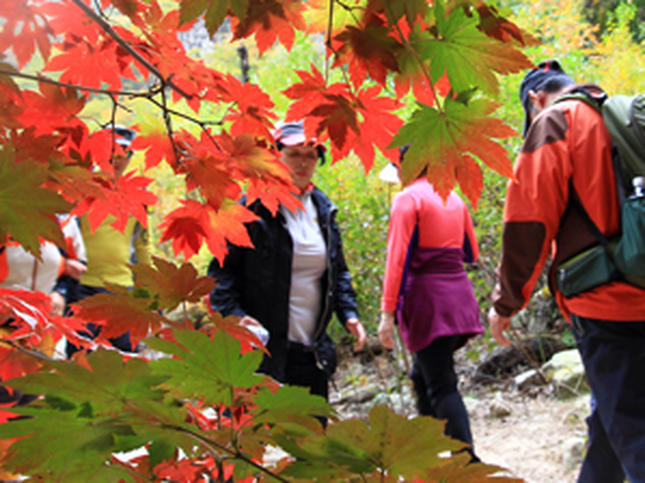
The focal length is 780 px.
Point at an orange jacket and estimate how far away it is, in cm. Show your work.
Location: (561, 229)
Opposite edges: (549, 108), (583, 315)
Size in the image = sqrt((583 - 549)^2 + (315 - 108)^2) = 210 px
Physical size ≈ 59.3 cm
Depth = focal length * physical size / size in the image = 780 * 59.3 / 210 = 220.3 cm
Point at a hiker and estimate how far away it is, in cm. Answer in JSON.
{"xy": [287, 283], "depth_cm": 270.8}
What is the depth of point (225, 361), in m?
0.968
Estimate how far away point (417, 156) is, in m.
1.202
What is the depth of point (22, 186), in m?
1.202
